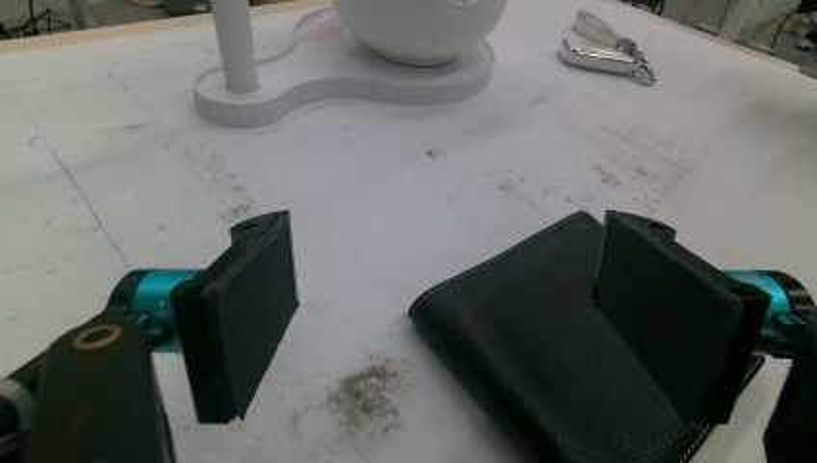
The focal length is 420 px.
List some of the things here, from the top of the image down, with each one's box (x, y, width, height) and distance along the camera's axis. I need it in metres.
silver nail clipper: [559, 10, 96, 77]; 0.391 m
white plastic stand: [195, 10, 298, 117]; 0.308 m
black leather wallet: [408, 212, 357, 251]; 0.164 m

